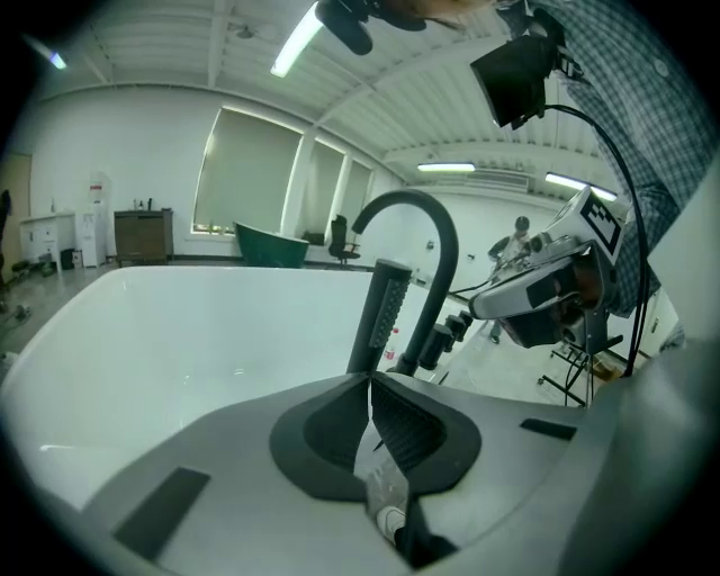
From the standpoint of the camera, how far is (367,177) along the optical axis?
390.4 cm

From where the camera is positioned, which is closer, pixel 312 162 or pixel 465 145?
pixel 465 145

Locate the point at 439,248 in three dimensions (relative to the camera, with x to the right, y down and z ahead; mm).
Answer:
(2022, -1045, 4417)

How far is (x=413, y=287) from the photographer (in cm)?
115.9

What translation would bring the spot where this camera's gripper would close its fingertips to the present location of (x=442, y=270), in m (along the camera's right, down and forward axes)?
(0.094, -0.074, 0.105)

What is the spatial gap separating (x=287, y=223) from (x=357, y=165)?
7.153 feet

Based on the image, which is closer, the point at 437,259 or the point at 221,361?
the point at 221,361

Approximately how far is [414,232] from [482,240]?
1.943 meters

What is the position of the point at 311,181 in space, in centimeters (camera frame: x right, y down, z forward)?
(-114.2, -218.4, 314.6)

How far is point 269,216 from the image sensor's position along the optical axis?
2.946 meters

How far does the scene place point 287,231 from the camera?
3.215m

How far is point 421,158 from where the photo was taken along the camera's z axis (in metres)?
2.940

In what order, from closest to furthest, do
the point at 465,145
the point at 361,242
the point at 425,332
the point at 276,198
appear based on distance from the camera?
the point at 425,332, the point at 465,145, the point at 276,198, the point at 361,242

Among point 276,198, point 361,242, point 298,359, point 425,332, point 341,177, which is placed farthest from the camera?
point 361,242

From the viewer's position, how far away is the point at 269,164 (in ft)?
8.307

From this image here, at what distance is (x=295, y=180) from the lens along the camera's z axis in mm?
2926

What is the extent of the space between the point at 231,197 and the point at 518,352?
5.102 m

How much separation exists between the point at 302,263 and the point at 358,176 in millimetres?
2587

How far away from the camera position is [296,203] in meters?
3.127

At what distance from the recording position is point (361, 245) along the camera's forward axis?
175.47 inches

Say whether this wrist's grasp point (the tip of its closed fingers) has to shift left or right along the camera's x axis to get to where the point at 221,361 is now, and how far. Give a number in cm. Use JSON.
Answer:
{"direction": "left", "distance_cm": 62.4}

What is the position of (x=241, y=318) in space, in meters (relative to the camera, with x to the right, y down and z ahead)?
(-0.532, 0.141, 0.628)

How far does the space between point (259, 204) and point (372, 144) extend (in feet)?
9.167

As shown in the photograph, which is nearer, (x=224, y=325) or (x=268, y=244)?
(x=224, y=325)

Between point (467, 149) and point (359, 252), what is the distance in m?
3.334

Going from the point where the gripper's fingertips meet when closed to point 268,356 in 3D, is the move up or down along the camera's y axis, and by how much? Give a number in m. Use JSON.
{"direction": "down", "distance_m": 0.288}

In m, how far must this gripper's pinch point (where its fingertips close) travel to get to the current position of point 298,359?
0.869
